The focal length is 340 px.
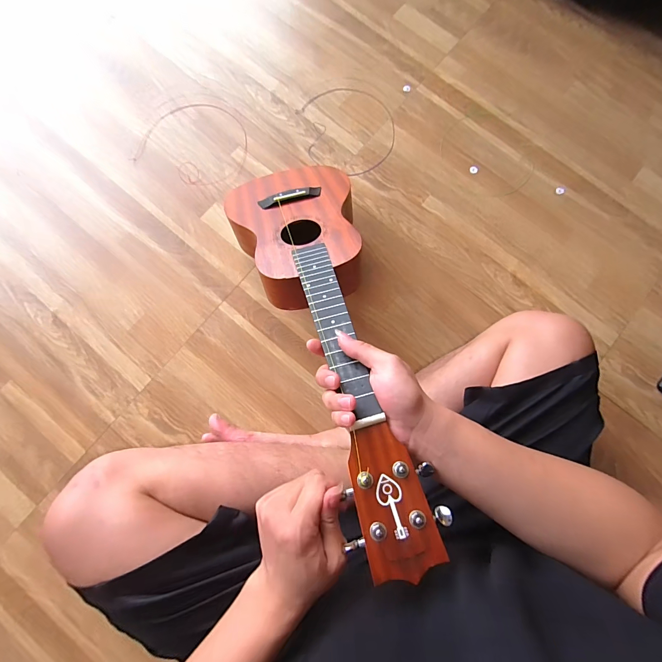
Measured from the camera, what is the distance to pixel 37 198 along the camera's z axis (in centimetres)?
65.8

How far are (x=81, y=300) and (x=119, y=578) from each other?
1.587 feet

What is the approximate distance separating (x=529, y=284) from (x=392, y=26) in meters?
0.61

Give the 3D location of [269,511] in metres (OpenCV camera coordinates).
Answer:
(-0.054, 0.160, 0.302)

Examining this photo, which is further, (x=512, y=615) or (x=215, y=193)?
(x=215, y=193)

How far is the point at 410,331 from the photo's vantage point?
2.052 feet

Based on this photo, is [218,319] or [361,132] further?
[361,132]

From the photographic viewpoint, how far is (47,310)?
630 millimetres

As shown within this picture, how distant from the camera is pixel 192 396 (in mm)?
603

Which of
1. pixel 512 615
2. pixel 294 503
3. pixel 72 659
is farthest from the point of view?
pixel 72 659

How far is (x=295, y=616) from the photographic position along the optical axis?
29.3cm

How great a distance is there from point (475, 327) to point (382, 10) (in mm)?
706

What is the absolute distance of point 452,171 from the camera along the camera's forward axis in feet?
2.21

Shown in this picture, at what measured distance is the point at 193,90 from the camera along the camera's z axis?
71.1cm

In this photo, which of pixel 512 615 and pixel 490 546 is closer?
pixel 512 615

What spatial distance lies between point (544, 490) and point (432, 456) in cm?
9.8

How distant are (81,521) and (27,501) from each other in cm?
35.4

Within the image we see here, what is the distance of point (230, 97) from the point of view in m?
0.71

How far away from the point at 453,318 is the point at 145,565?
56.2 centimetres

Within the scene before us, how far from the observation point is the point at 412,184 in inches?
26.45

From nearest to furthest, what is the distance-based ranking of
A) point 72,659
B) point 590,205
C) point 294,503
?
point 294,503 < point 72,659 < point 590,205

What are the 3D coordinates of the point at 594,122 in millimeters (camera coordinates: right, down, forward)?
(518, -409, 672)

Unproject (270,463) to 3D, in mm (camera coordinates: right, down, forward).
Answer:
(-80, 177, 456)
